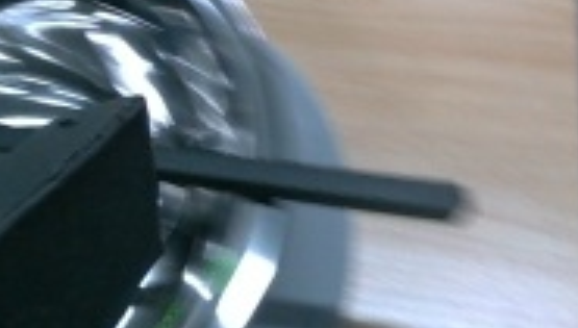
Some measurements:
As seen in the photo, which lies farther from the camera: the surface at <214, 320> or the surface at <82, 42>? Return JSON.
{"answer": "surface at <82, 42>"}

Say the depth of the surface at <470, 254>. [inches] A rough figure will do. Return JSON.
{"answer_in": 7}

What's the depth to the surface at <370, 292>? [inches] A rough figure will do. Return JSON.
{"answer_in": 7}

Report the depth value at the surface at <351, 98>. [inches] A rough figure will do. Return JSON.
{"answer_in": 8}

